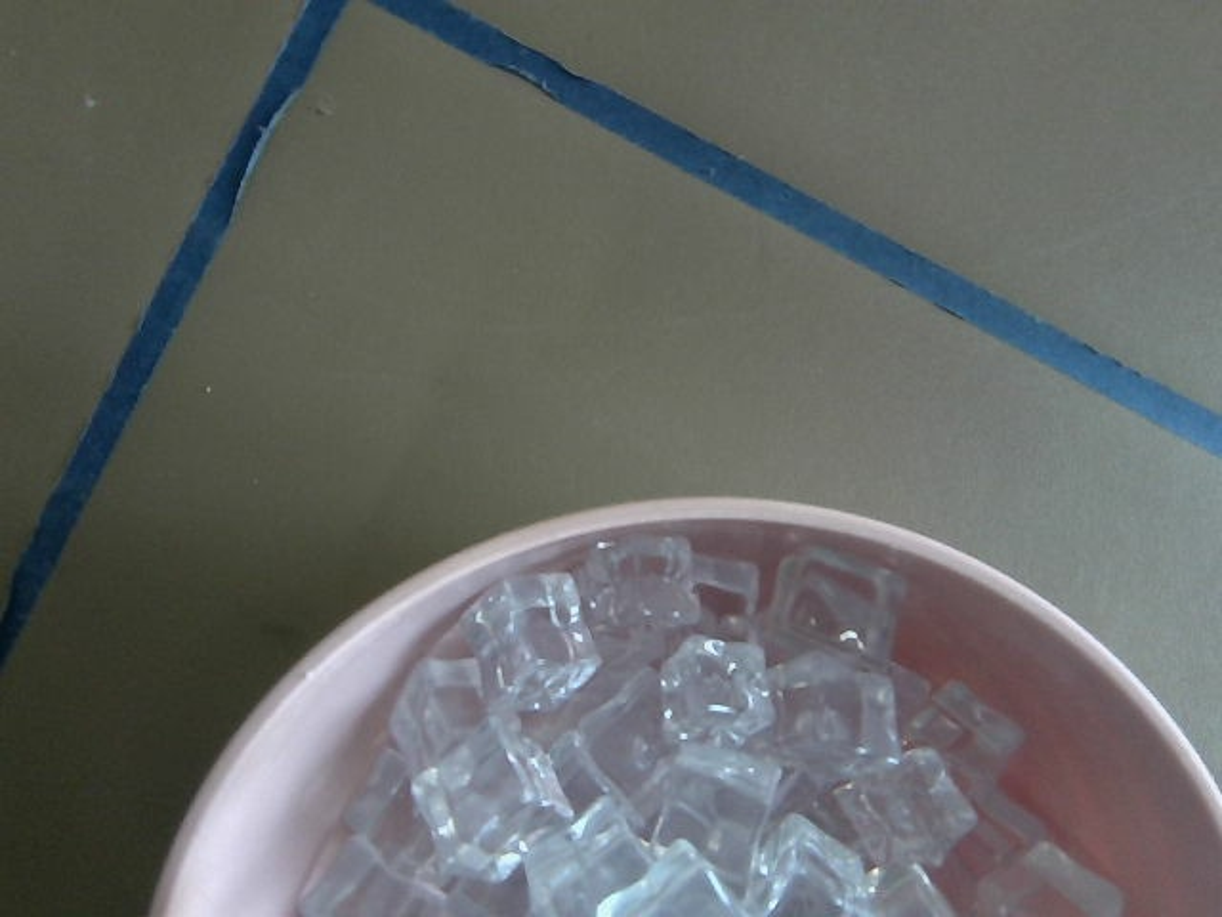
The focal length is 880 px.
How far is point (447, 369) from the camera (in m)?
0.248
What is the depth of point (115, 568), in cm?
25.0
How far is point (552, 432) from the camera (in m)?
0.248
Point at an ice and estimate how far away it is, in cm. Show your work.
Position in the image: (527, 635)
Edge pixels: (510, 578), (551, 707)
Size in the image = √((551 − 510)² + (707 − 578)²) = 135 px
Physical size ≈ 3.0 cm
Depth = focal length × physical size / size in the image = 880 × 3.0 / 135 = 19.6 cm
